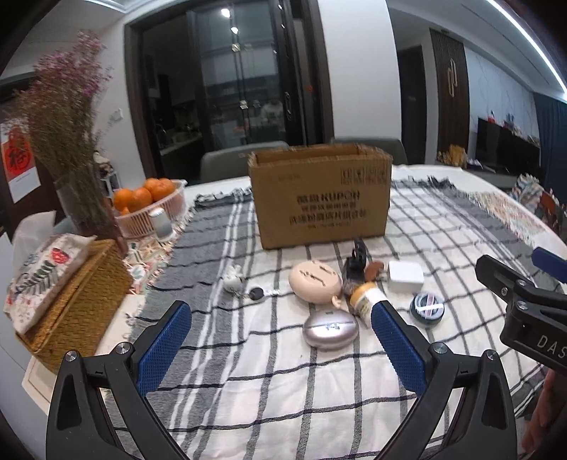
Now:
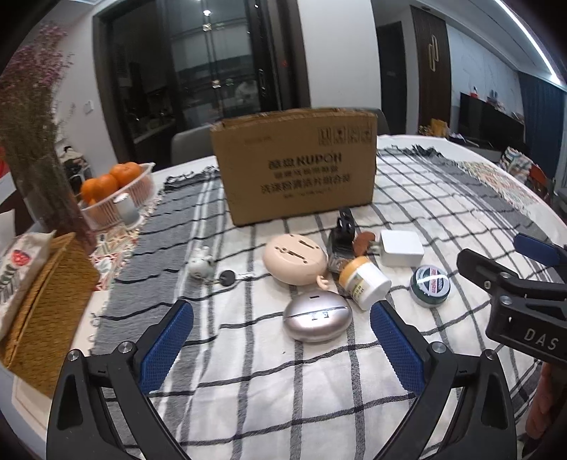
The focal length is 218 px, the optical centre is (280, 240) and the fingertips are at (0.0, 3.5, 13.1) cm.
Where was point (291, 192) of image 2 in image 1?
[315, 223]
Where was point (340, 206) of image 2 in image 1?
[356, 236]
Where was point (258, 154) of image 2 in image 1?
[288, 190]
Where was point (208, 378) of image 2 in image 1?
[236, 374]
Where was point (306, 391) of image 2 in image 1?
[317, 387]
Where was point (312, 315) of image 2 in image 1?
[326, 327]
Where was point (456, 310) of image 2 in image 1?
[448, 331]
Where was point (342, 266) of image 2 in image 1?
[353, 290]
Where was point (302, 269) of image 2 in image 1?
[321, 290]
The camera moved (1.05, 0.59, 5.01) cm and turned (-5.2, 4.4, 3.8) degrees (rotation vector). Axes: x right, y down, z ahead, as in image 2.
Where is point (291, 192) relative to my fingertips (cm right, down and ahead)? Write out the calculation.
Same point in image 1: (315, 223)
Lens distortion: small
Without the rotation = (315, 223) rotated by (5.2, -4.4, -3.8) degrees = (296, 201)
Disparity in y = 201 - 192 = 9 px, too small to triangulate
Depth ≈ 30.6 cm
Right of the camera ≈ 1.6 cm
Down from the camera ≈ -6.9 cm
From the fingertips = (right, down, depth) - fingertips = (1.6, -6.9, 30.6) - (0.0, 3.5, 13.1) = (1.6, -10.4, 17.5) cm
Would the fingertips close on that exact spot? no
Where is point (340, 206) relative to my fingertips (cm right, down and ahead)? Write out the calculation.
Same point in image 1: (356, 236)
Lens distortion: small
Without the rotation = (356, 236) rotated by (5.2, -4.4, -3.8) degrees = (337, 212)
Disparity in y = 212 - 206 = 6 px, too small to triangulate
Depth ≈ 33.4 cm
Right of the camera ≈ 9.5 cm
Down from the camera ≈ -5.4 cm
From the fingertips = (right, down, depth) - fingertips = (9.5, -5.4, 33.4) - (0.0, 3.5, 13.1) = (9.5, -8.9, 20.3) cm
Would the fingertips close on that exact spot? no
